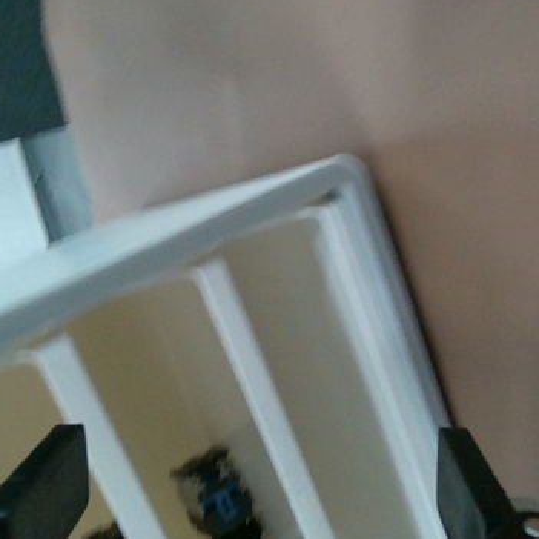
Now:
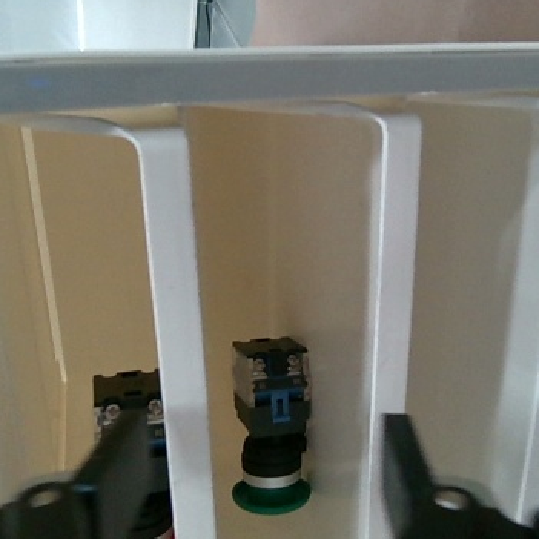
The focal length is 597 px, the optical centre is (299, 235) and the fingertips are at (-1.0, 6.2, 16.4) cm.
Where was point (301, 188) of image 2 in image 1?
[173, 329]
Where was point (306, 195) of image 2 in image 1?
[178, 333]
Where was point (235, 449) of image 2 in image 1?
out of view
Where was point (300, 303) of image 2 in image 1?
[208, 416]
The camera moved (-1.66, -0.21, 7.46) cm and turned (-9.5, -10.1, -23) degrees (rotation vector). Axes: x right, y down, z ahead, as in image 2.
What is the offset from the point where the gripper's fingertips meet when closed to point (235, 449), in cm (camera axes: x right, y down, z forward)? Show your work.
In image 1: out of view, so can't triangulate
Depth ≈ 30.7 cm
Right of the camera = (x − centre x) × depth ÷ focal length = (235 − 299) × 30.7 ÷ 597 = -3.3 cm
Down from the camera = (y − centre y) × depth ÷ focal length = (449 − 235) × 30.7 ÷ 597 = 11.0 cm
From the fingertips = (right, down, depth) − fingertips = (-3.3, 11.0, 30.7) − (-1.0, 6.2, 16.4) = (-2.3, 4.8, 14.3) cm
Would the fingertips close on that exact spot? no
